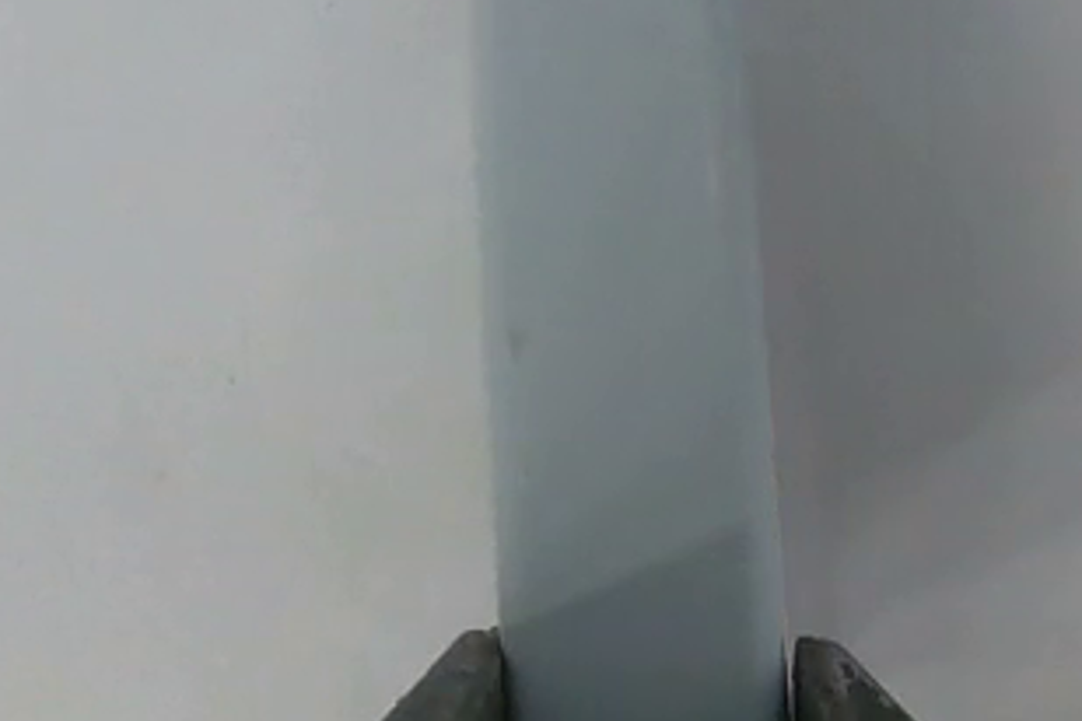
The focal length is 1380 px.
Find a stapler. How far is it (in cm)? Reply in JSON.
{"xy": [632, 358], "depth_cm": 13.5}
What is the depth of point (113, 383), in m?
0.186
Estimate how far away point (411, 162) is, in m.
0.178
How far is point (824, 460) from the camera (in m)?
0.176
